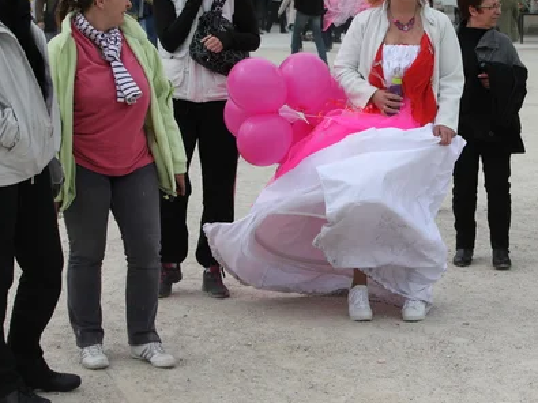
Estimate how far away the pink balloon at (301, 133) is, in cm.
587.9
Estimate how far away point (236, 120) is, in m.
5.801
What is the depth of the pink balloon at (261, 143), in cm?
565.6
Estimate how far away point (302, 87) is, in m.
5.855
